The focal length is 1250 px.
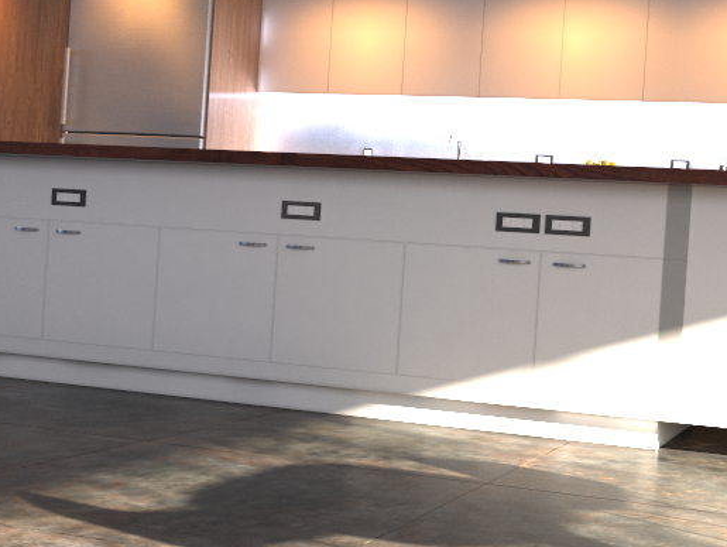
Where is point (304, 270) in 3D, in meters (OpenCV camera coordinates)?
(-0.22, -0.01, 4.73)

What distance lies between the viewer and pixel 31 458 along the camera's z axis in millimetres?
3534

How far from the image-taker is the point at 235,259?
4850 mm

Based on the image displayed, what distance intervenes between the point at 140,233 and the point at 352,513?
2.30m

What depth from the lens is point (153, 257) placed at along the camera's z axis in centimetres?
500

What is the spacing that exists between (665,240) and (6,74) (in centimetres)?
505

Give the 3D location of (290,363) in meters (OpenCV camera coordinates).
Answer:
(-0.27, 0.34, 4.75)

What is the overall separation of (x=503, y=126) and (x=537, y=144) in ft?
0.79

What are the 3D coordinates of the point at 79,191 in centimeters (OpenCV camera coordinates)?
(-113, -33, 514)

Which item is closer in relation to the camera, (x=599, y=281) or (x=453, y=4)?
(x=599, y=281)

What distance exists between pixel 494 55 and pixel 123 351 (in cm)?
316

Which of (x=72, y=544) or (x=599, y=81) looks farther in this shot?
(x=599, y=81)

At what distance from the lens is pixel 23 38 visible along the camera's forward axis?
25.8 ft

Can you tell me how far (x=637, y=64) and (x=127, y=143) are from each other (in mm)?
2991

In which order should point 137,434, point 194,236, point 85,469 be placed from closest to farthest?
point 85,469 → point 137,434 → point 194,236

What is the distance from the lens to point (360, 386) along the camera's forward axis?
183 inches

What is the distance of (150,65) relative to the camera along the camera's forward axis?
24.4 feet

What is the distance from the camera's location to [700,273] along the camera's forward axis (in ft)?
13.6

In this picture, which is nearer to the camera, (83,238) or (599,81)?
(83,238)

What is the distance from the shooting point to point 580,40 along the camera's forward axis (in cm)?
700

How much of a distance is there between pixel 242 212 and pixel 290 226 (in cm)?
21

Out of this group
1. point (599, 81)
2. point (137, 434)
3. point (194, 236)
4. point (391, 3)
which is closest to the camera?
point (137, 434)

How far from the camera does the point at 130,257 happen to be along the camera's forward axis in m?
5.04
